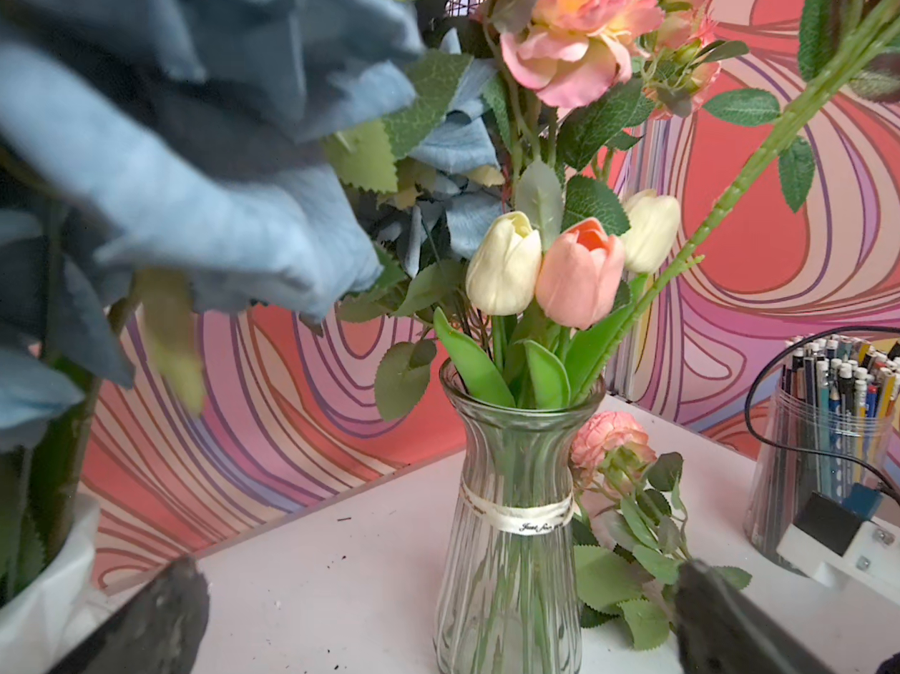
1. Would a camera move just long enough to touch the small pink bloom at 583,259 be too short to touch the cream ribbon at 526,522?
yes
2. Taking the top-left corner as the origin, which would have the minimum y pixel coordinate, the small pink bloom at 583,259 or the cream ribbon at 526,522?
the small pink bloom
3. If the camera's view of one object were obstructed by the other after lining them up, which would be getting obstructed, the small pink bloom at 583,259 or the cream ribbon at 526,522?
the cream ribbon
